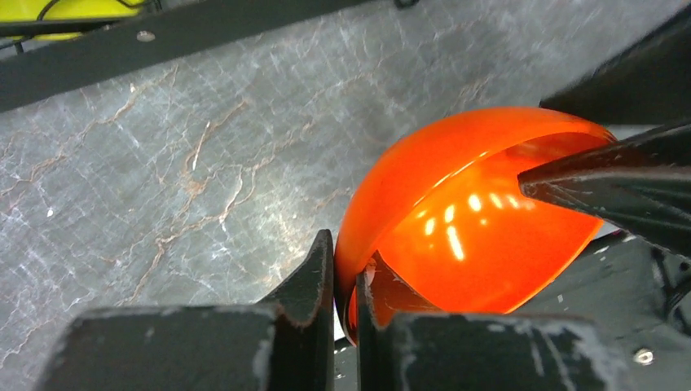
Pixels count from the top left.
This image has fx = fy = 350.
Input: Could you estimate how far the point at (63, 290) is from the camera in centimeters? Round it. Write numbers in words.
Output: Twenty-five centimetres
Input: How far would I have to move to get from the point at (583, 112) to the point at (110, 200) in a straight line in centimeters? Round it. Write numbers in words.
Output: Twenty-eight centimetres
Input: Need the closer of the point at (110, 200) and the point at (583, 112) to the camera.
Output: The point at (583, 112)
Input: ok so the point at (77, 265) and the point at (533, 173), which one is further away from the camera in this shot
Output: The point at (77, 265)
